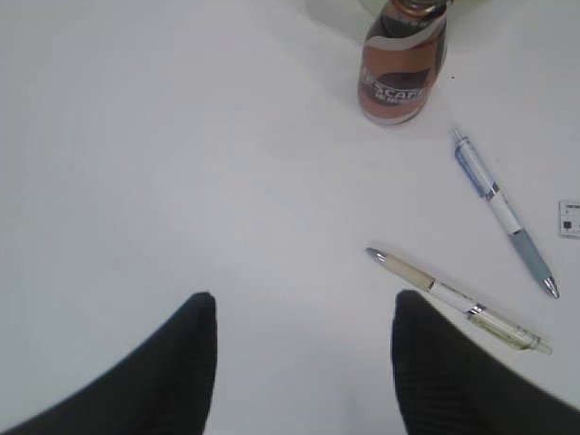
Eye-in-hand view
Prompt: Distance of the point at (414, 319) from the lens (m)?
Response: 0.101 m.

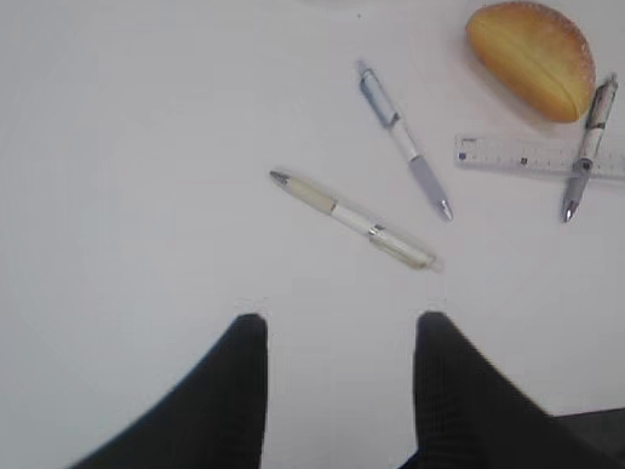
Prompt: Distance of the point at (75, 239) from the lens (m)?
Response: 0.426 m.

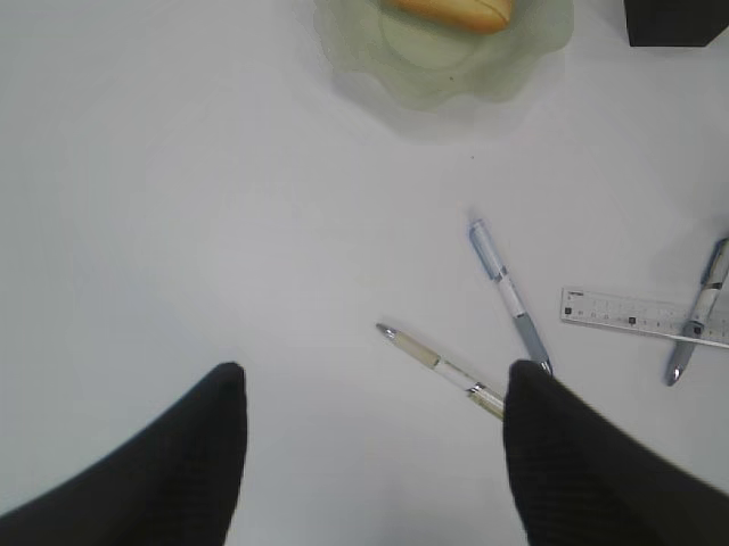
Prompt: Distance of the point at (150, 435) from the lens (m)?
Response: 0.089 m.

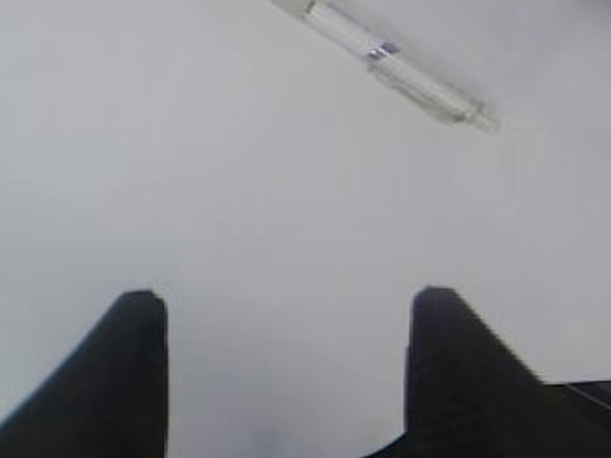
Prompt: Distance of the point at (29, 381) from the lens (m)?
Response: 0.366 m.

